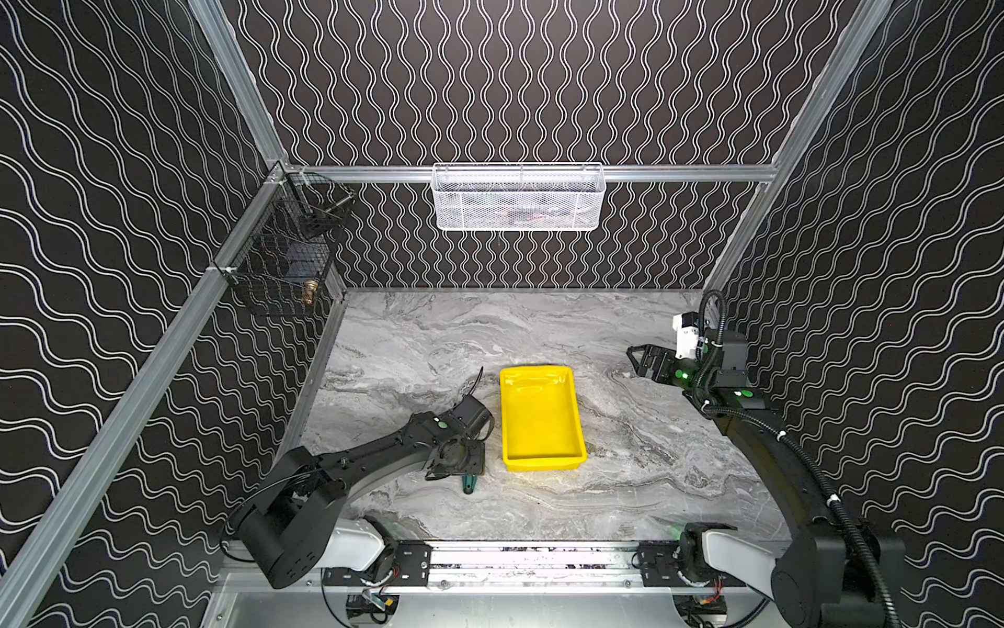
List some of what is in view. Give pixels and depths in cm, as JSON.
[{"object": "aluminium base rail", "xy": [453, 566], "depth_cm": 76.7}, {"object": "yellow plastic bin", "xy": [541, 421], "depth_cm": 93.5}]
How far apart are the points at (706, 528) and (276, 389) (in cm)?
95.2
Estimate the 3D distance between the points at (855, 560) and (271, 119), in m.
1.248
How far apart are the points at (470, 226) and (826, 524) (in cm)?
80.5
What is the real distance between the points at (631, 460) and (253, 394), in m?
0.861
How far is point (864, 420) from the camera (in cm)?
70.8
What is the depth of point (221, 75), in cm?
76.6
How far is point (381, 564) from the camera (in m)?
0.649
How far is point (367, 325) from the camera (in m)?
1.153
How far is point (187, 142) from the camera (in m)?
0.671
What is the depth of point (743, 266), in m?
1.121
